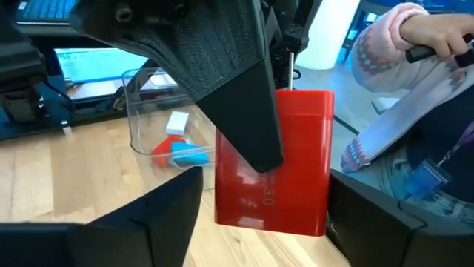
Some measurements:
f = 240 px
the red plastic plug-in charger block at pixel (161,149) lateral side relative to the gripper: left
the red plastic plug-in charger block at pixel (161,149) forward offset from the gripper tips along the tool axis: 296 mm
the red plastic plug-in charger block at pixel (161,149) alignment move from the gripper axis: left by 149 mm / down by 113 mm
